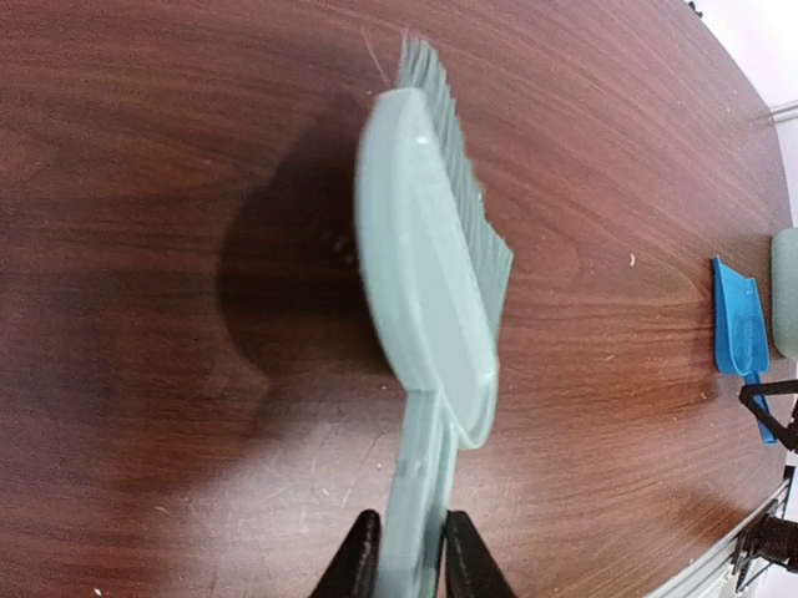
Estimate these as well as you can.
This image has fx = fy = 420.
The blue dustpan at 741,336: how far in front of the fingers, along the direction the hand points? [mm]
232 mm
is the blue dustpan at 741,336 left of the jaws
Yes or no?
no
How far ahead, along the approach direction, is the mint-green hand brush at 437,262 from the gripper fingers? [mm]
38 mm
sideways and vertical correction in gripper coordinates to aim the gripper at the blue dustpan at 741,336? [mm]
right by 330 mm, then down by 73 mm
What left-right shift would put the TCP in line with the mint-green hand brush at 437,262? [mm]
right by 5 mm
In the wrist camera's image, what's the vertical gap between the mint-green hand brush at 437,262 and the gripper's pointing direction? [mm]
up by 54 mm
